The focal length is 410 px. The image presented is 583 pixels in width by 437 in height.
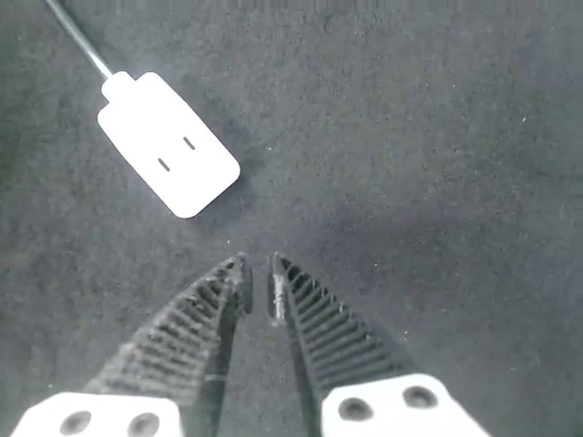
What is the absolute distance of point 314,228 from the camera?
0.18 m

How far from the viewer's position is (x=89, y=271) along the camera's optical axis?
169mm

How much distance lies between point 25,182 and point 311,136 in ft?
0.38

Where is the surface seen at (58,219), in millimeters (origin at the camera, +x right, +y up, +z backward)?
(-92, -3, -167)

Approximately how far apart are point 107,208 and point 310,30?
0.369 feet

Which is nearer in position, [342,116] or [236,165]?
[236,165]

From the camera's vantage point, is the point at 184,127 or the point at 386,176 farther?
the point at 386,176

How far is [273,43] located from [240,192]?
64mm

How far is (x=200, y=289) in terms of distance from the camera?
0.11m

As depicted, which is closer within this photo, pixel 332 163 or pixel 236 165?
pixel 236 165

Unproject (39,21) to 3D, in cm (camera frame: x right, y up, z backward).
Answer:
(-9.8, 7.6, -16.4)

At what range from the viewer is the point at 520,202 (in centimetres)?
18.8

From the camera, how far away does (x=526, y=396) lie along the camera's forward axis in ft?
0.63

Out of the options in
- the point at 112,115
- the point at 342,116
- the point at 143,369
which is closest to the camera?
the point at 143,369

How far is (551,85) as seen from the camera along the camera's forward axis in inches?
7.39

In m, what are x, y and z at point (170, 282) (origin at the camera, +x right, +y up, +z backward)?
(-0.048, -0.029, -0.173)

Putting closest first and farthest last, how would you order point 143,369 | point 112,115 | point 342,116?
point 143,369 < point 112,115 < point 342,116

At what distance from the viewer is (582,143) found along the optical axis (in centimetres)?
19.0

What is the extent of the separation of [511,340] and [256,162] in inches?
5.56

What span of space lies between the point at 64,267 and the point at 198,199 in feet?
0.21

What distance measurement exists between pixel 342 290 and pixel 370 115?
77 millimetres

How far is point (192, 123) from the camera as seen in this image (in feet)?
0.50

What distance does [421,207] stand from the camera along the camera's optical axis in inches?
7.21
